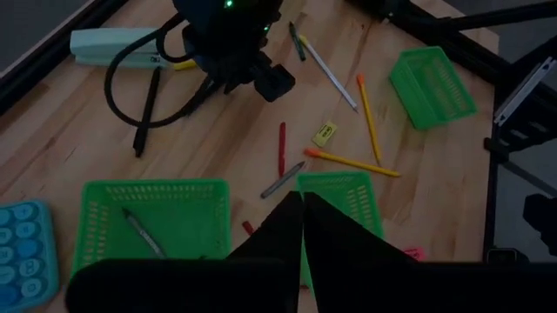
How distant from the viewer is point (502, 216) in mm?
581

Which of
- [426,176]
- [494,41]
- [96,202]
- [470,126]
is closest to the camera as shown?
[96,202]

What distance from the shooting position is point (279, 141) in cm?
44.1

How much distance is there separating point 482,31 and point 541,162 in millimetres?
1937

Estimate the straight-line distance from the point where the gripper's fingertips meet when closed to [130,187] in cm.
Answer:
27.3

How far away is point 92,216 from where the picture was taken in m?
0.299

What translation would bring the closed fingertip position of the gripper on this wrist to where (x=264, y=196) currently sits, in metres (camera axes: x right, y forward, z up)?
(-0.033, 0.292, -0.035)

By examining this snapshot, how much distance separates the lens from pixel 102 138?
36.8 centimetres

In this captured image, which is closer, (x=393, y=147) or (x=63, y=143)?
(x=63, y=143)

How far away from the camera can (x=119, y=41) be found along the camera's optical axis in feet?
1.223

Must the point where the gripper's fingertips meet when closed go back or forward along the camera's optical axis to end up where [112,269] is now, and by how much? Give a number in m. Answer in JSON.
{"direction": "back", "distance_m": 0.075}

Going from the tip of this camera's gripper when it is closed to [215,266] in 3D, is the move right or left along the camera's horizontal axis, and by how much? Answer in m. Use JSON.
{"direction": "left", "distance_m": 0.018}

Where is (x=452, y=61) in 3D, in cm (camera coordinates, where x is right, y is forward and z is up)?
(40.0, 64.6, 22.7)

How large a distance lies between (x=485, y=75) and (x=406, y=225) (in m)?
0.452

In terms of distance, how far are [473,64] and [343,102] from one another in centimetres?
37.5

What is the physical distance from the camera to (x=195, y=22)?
265mm

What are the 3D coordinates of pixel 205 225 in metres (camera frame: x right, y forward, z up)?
(-0.097, 0.365, -0.086)

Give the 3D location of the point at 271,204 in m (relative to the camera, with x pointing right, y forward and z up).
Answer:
(-0.012, 0.403, -0.065)

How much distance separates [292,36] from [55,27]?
371 millimetres

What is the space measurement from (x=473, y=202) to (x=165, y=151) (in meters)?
0.536

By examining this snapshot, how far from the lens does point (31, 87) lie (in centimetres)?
36.4

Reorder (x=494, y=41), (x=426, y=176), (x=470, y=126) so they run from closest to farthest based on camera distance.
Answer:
(x=426, y=176) < (x=470, y=126) < (x=494, y=41)

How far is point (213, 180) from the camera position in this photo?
33.3cm

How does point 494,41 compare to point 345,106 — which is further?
point 494,41

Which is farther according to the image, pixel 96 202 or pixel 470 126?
pixel 470 126

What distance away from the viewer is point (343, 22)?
58.1 centimetres

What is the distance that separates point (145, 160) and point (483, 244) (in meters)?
0.568
